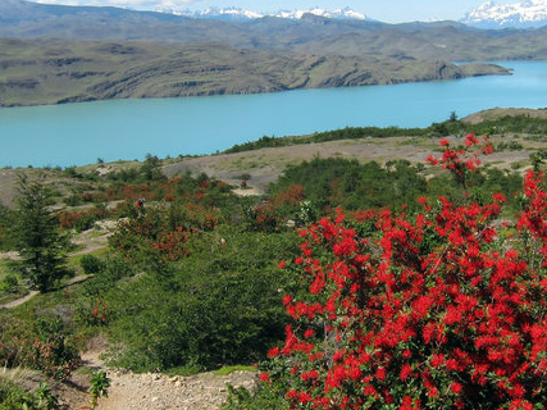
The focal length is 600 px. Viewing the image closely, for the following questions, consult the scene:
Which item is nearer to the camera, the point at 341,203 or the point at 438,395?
the point at 438,395

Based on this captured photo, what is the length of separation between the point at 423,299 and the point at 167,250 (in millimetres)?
12047

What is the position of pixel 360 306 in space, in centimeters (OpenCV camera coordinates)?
(99, 115, 666)

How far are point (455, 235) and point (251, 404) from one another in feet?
12.5

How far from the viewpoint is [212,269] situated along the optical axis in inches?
479

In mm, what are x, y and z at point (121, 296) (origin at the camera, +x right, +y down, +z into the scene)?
(-3322, 2023, 13425)

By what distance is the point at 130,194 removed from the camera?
4213 centimetres

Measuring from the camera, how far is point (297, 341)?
24.0 feet

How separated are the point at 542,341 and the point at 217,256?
26.1 feet

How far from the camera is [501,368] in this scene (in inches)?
230

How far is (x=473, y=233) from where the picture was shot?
6932 millimetres

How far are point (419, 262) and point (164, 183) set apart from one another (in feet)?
129

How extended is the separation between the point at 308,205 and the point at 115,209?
27237 millimetres

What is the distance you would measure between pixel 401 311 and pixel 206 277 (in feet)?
20.6

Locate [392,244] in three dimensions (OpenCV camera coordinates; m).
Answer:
(1.37, 0.45, 6.77)

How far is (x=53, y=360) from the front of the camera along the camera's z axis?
1112 centimetres

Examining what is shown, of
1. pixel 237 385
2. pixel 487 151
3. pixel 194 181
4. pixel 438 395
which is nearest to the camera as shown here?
pixel 438 395

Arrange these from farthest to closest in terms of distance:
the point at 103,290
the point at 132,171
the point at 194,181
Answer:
the point at 132,171, the point at 194,181, the point at 103,290

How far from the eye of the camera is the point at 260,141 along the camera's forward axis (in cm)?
6526

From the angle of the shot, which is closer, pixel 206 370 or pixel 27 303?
pixel 206 370

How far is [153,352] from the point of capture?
11247 mm
